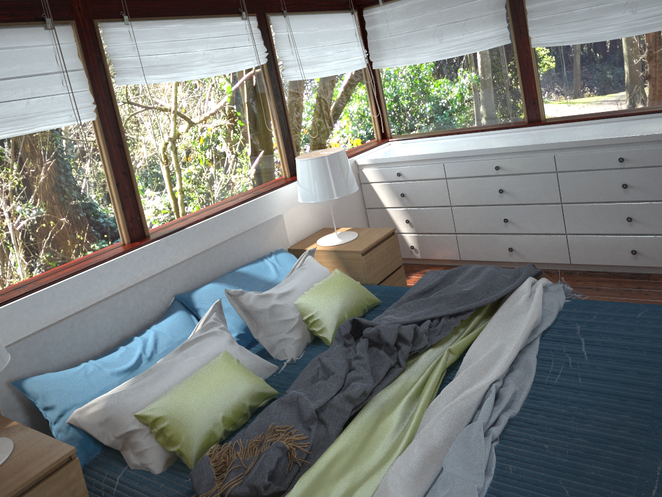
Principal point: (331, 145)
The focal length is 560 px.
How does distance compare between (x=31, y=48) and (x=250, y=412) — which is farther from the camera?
(x=31, y=48)

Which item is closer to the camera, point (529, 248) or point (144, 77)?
point (144, 77)

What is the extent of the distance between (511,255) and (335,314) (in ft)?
5.55

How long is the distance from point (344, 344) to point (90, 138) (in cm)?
163

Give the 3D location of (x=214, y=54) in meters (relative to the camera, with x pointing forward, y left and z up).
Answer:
(3.56, 0.74, 0.58)

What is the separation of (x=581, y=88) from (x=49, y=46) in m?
3.49

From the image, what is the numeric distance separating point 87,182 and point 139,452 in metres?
1.31

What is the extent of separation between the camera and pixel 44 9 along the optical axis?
275cm

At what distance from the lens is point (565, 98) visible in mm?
4211

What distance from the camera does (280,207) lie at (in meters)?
3.79

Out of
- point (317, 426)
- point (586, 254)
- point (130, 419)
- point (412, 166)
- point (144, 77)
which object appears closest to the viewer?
point (317, 426)

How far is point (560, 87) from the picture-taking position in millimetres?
4213

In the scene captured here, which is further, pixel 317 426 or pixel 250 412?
pixel 250 412

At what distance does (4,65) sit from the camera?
8.40 feet

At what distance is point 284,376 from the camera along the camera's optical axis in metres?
2.53

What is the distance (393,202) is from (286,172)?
922 millimetres

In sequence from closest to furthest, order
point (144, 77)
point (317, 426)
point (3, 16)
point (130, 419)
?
1. point (317, 426)
2. point (130, 419)
3. point (3, 16)
4. point (144, 77)

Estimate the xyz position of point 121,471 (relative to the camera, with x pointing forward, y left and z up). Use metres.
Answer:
(2.10, 0.78, -1.21)

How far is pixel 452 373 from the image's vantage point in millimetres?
2295

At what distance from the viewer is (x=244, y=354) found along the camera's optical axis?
100 inches

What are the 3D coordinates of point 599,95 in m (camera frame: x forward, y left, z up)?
(4.07, -1.94, 0.37)

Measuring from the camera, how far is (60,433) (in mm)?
2209

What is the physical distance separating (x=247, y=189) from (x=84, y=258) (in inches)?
47.0
